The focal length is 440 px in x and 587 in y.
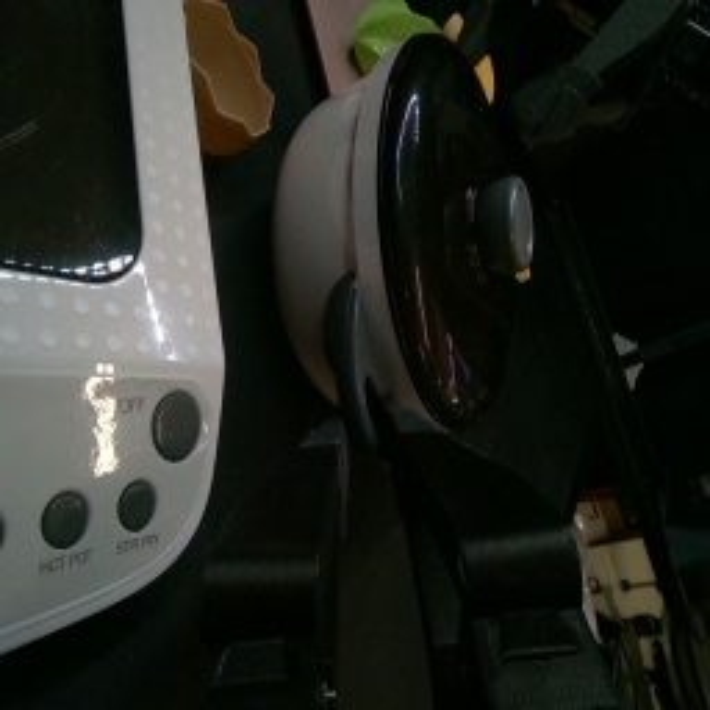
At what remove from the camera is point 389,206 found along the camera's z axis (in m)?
0.135

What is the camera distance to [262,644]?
7.0cm

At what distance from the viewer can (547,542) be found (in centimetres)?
7.2

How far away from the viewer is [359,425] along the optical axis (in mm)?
128

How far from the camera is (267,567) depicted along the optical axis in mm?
71

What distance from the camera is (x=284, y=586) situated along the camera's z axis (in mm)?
70
